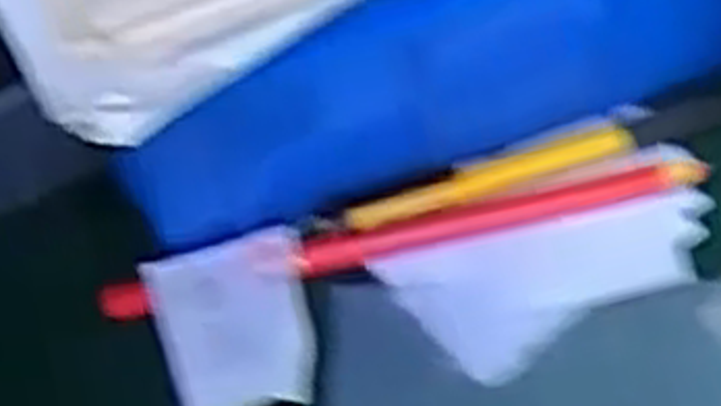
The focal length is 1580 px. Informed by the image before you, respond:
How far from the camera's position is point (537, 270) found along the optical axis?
441mm

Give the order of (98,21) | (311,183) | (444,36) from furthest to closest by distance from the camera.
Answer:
1. (311,183)
2. (444,36)
3. (98,21)

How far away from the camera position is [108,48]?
377 mm

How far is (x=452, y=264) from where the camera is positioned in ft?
1.468

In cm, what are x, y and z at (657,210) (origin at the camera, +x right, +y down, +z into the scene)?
(8.5, 0.2, 44.8)

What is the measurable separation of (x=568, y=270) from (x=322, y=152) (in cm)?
7.9

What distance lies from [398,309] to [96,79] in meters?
0.113

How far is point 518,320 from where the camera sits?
1.413 feet

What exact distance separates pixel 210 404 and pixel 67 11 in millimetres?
111

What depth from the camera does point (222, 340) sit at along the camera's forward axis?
434 millimetres

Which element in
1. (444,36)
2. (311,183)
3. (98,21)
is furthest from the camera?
(311,183)

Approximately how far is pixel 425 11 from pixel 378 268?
0.080 m

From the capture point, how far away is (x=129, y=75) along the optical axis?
37.2 cm

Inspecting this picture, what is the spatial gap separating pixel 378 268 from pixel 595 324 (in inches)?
2.54

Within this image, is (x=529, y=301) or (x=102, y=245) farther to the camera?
(x=102, y=245)

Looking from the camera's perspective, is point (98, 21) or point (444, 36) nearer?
point (98, 21)

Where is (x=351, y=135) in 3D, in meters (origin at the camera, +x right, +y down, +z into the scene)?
(-0.003, -0.020, 0.459)

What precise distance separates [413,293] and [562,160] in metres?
0.059

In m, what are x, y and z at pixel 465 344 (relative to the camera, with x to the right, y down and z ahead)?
(0.029, 0.039, 0.430)

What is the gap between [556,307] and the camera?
43.2 cm

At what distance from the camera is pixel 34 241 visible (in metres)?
0.480

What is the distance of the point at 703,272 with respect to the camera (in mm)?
435
